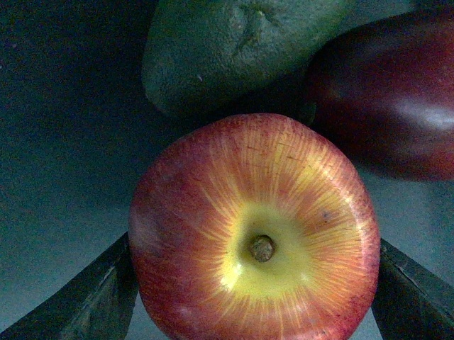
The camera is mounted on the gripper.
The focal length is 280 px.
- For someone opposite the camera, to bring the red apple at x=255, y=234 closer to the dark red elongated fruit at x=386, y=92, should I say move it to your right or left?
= left
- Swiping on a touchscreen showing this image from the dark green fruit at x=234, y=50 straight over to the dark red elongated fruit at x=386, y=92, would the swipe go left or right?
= right
